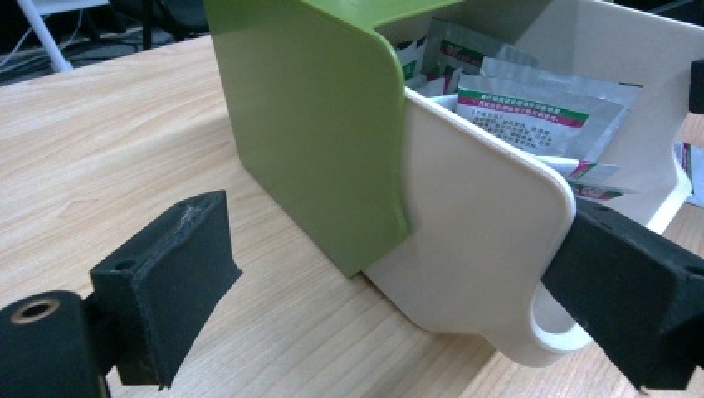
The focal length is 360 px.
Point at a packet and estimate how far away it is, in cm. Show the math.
Pixel: (555, 123)
Opposite edges: (457, 103), (611, 135)
Span in the image = √((611 − 457)² + (135 − 103)²) = 157 px
Actual span ≈ 6.6 cm
Distance from the camera = focal length × actual span ÷ span in the image = 360 × 6.6 ÷ 157 = 15.1 cm
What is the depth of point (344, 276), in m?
0.193
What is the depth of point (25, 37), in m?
1.439
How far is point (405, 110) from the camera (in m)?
0.101
